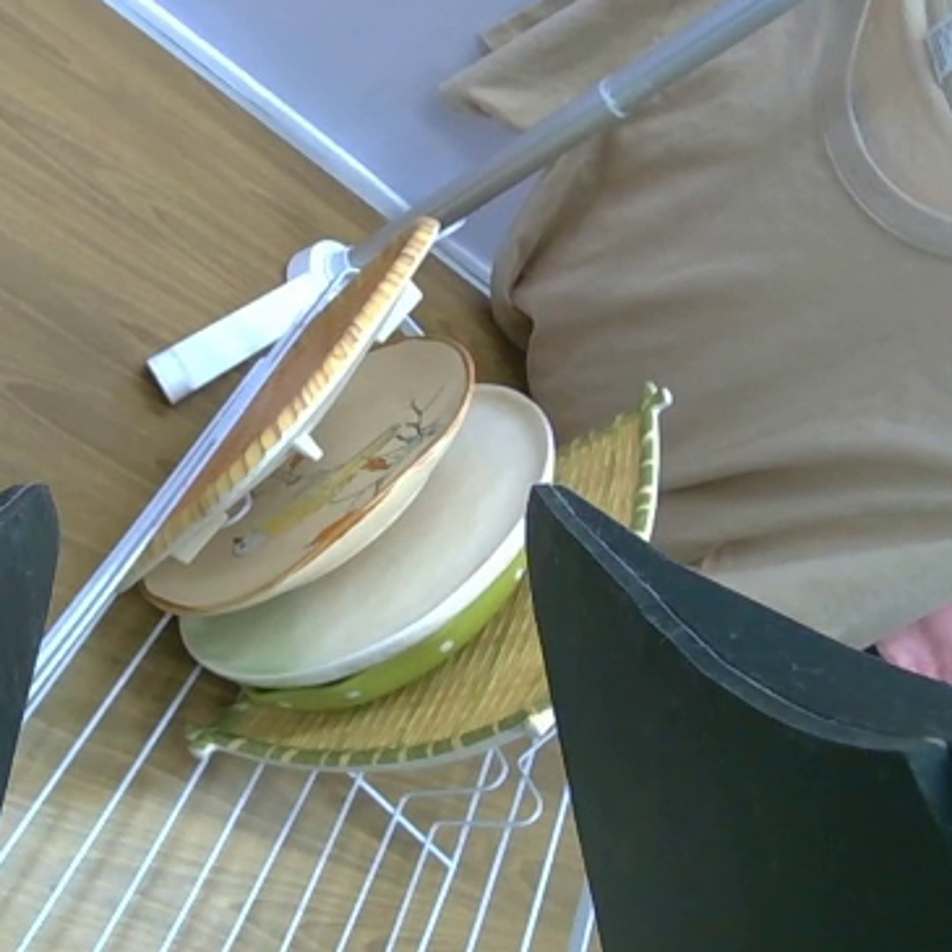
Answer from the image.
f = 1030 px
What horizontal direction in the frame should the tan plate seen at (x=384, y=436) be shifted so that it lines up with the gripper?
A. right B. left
B. left
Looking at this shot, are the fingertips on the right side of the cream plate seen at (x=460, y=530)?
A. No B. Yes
A. No
